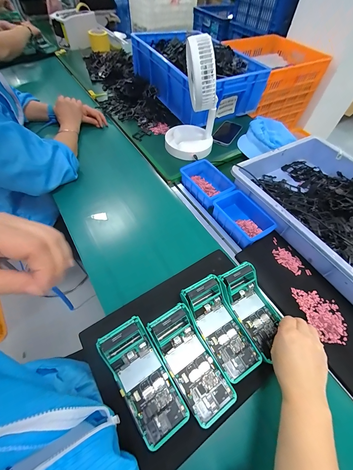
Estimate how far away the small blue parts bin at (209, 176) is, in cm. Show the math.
Edges: (188, 164), (220, 197)
Real span ~ 13.8 cm
Span in pixels = sqrt((220 - 188)**2 + (197 - 164)**2) = 46 px
Focal length ~ 210 px
Distance from the camera = focal length * real span / span in pixels = 210 * 13.8 / 46 = 63.0 cm
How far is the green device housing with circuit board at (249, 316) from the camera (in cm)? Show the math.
Edges: (222, 274), (271, 362)
Real span ~ 19.3 cm
Span in pixels = sqrt((271 - 222)**2 + (362 - 274)**2) = 101 px
Distance from the camera = focal length * real span / span in pixels = 210 * 19.3 / 101 = 40.1 cm
